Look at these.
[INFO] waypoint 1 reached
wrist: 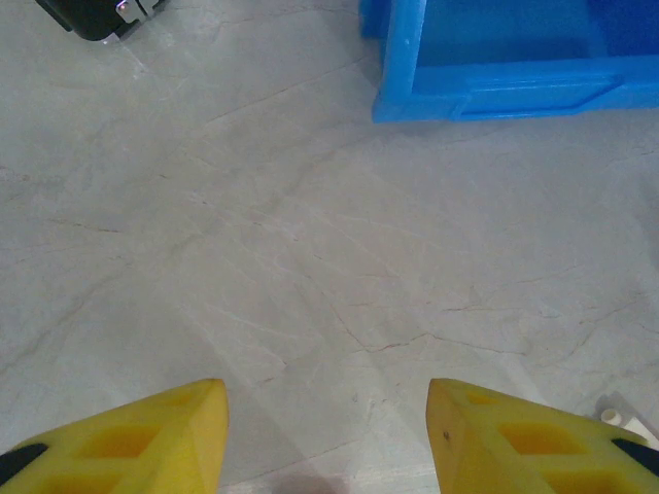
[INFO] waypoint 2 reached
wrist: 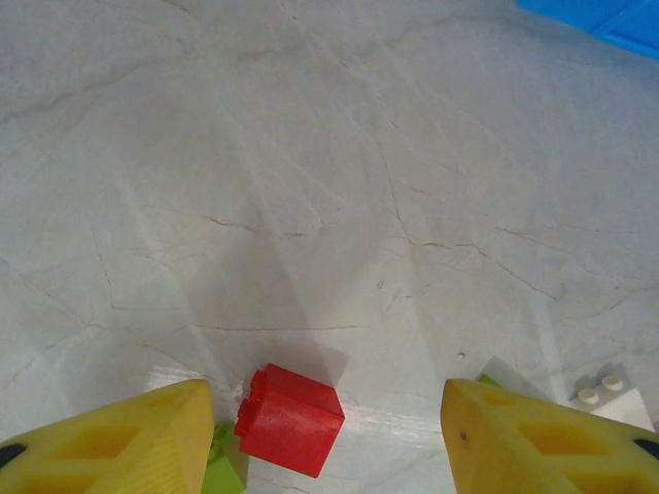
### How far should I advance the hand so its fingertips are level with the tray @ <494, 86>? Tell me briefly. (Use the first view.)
12.5cm or so.

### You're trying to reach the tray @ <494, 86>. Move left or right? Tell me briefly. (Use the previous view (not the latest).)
Easy: right.

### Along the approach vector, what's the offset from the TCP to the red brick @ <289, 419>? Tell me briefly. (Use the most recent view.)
Close to 6.0cm.

